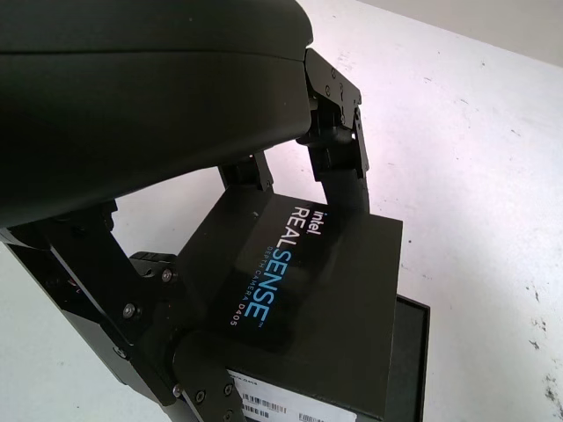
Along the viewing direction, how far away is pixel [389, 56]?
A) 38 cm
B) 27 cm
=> A)
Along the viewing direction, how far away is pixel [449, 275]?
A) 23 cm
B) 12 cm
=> A)
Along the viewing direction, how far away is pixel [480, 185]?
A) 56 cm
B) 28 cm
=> B)
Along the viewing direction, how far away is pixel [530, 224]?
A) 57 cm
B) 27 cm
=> B)
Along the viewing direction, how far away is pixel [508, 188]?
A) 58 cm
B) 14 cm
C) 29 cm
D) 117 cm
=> C)
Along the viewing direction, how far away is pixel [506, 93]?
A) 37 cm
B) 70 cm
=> A)
